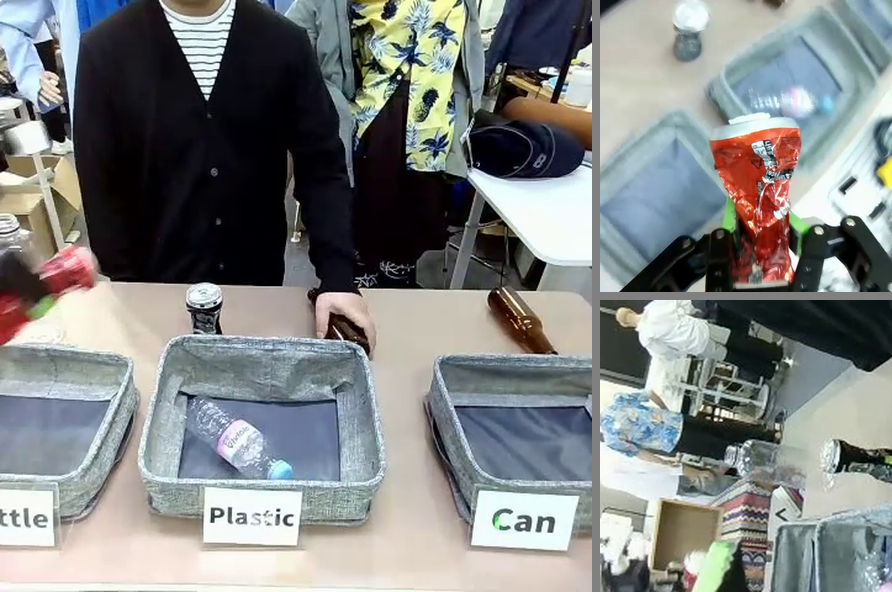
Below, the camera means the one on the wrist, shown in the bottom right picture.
I need to know which of the spot at pixel 657,421 and the black can at 862,462 is farther from the camera.
(A) the black can at 862,462
(B) the spot at pixel 657,421
(B) the spot at pixel 657,421
Guess how far the spot at pixel 697,419 is from the lens.
(A) 434cm
(B) 891cm
(A) 434cm
What is the direct line distance between the black can at 862,462 and the spot at pixel 859,329?
(A) 14cm
(B) 27cm
(C) 3cm
(D) 7cm
(B) 27cm
What's the z-distance of the spot at pixel 867,544 from the camera?
(A) 84cm
(B) 165cm
(A) 84cm
How far back from the lens is the spot at pixel 672,378?
(A) 821cm
(B) 446cm
(C) 242cm
(B) 446cm
